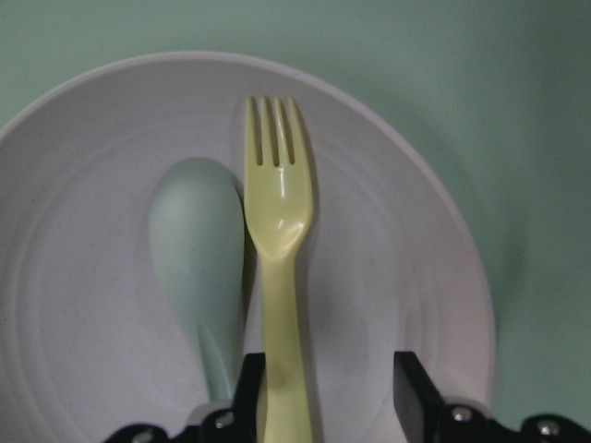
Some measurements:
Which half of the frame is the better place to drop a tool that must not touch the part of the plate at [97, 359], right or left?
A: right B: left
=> A
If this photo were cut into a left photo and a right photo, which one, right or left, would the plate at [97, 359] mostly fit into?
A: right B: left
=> B
